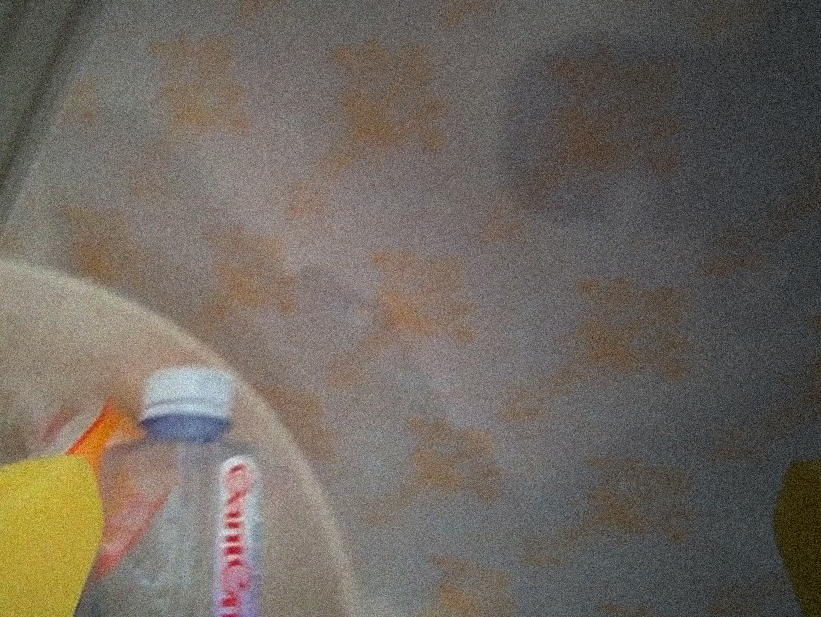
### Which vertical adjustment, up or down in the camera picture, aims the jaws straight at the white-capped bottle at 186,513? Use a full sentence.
In the gripper's camera frame, the direction toward the white-capped bottle at 186,513 is down.

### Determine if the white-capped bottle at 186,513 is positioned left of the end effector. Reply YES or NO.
YES

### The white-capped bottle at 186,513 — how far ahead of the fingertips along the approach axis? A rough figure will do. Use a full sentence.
Along the tool axis, the white-capped bottle at 186,513 sits beyond the tool tip by 10 cm.

